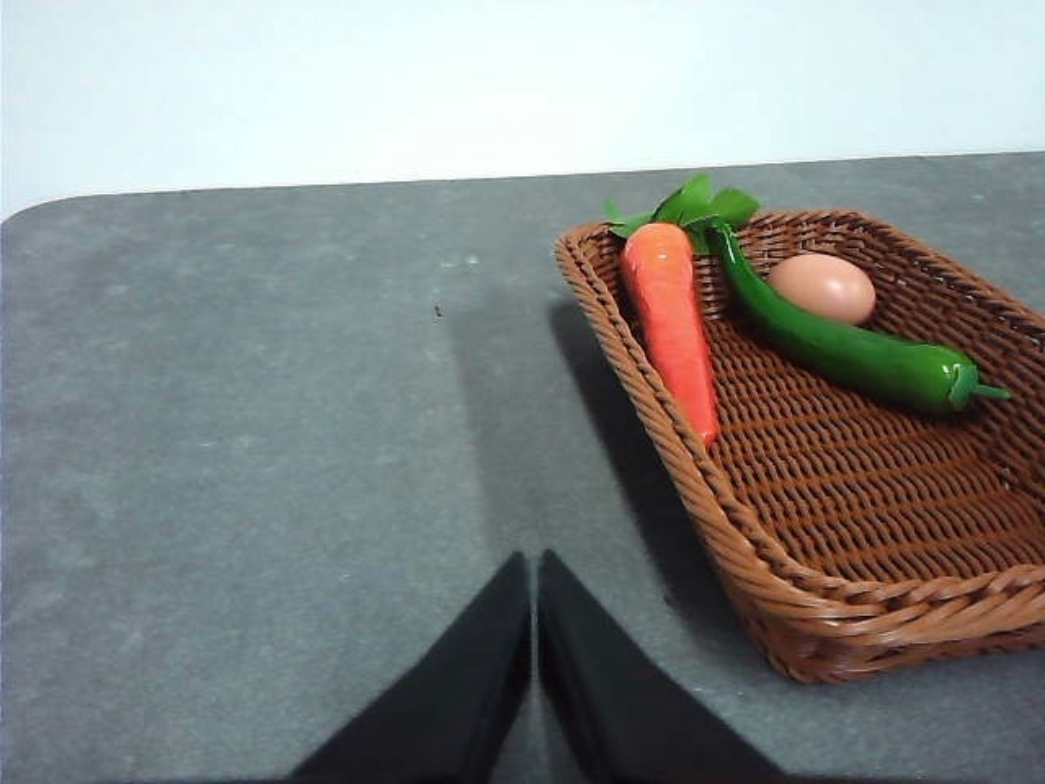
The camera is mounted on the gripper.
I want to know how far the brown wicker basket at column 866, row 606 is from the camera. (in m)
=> Approximately 0.19 m
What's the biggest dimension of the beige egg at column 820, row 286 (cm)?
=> Approximately 6 cm
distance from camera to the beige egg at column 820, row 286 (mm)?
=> Approximately 405 mm
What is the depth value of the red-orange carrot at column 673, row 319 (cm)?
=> Approximately 36 cm
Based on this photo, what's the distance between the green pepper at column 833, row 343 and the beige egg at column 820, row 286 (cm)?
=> Approximately 5 cm
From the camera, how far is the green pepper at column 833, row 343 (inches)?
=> Approximately 15 in
